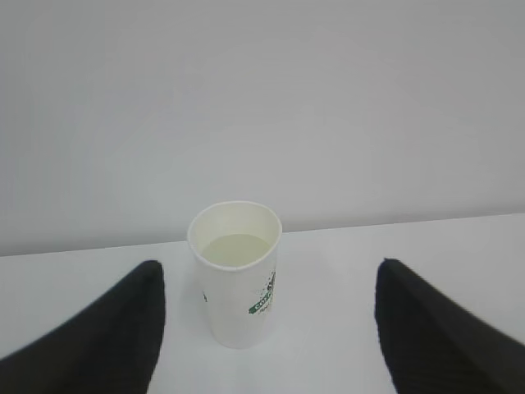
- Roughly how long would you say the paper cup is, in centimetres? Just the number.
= 13
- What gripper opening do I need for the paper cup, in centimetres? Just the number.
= 7
